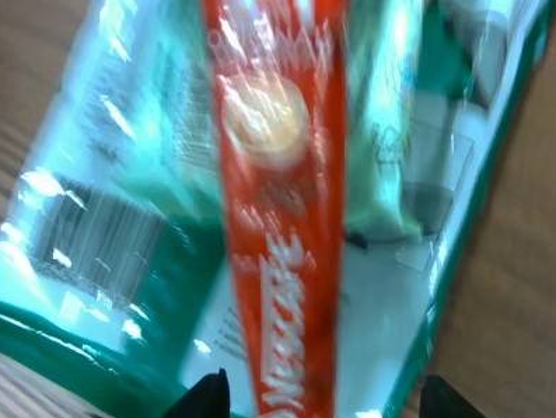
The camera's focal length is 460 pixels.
The side offset from the fingertips to the orange pouch at (273, 17) works out to 1.0 cm left.
Along the tool axis, the orange pouch at (273, 17) sits beyond the tool tip by 2.5 cm.
